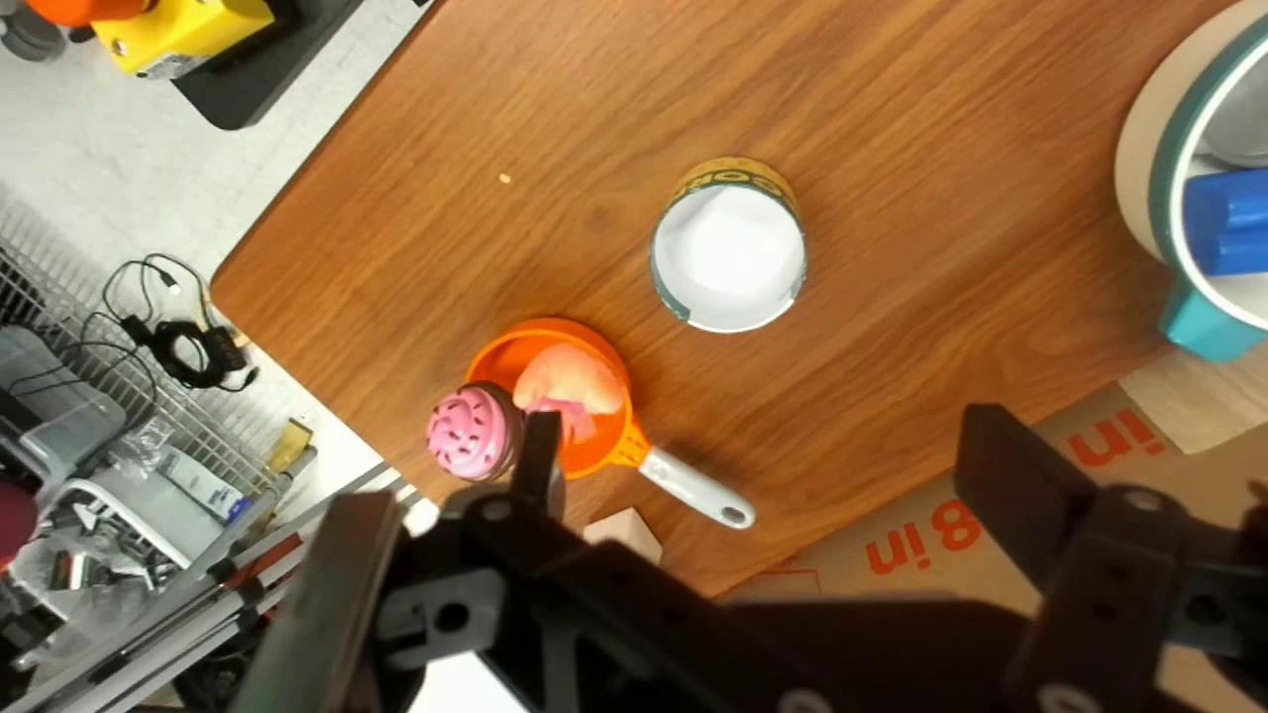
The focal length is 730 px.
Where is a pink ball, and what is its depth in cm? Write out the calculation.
Location: (466, 434)
Edge pixels: (438, 463), (513, 404)
Size in the image = √((513 − 438)² + (463 − 404)²) = 95 px
Real size ≈ 4.4 cm
Distance from the camera = focal length × real size / size in the image = 730 × 4.4 / 95 = 33.8 cm
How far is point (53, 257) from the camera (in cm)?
133.4
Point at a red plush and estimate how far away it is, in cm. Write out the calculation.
Location: (570, 376)
Edge pixels: (529, 363), (605, 414)
Size in the image = √((605 − 529)² + (414 − 363)²) = 92 px
Real size ≈ 4.4 cm
Distance from the camera = focal length × real size / size in the image = 730 × 4.4 / 92 = 34.9 cm
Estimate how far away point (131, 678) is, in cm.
92.1
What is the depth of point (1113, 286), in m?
0.33
